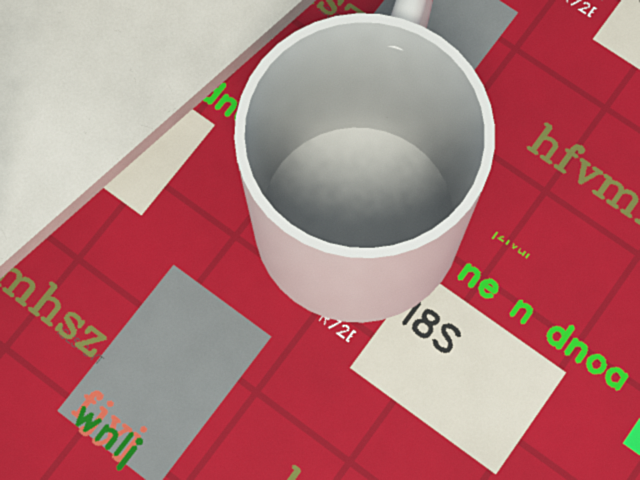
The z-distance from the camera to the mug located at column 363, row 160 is 448 mm.
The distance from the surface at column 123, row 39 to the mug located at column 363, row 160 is 105 mm.
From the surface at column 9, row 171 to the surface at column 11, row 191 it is 8 mm.
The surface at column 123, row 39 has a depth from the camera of 456 mm.
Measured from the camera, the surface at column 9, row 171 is 442 mm away.
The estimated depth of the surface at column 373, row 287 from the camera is 381 mm.
